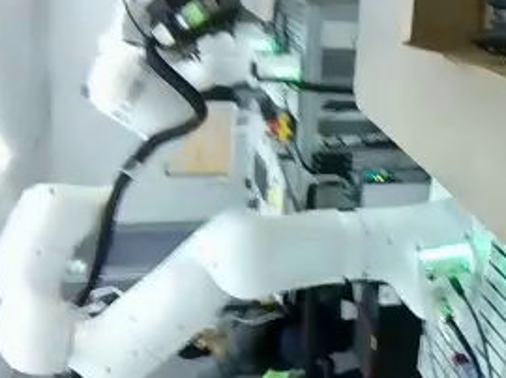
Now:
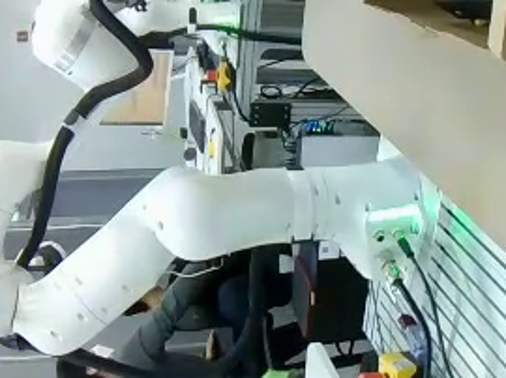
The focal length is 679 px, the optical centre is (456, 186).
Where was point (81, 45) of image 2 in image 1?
[138, 94]
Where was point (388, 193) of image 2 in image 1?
[439, 233]
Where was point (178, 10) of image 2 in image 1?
[240, 63]
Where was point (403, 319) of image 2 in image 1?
[456, 357]
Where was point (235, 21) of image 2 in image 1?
[295, 74]
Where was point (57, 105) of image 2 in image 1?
[116, 154]
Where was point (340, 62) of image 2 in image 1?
[385, 104]
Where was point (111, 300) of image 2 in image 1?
[166, 338]
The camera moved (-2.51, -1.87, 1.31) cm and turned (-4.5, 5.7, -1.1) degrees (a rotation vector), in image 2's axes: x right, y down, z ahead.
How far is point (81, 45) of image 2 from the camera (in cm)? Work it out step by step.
Same point in image 1: (138, 94)
Lens distortion: too large to triangulate
Depth ~ 82.3 cm
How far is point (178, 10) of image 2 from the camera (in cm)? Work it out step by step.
Same point in image 1: (240, 63)
Lens distortion: too large to triangulate
Depth ~ 218.1 cm
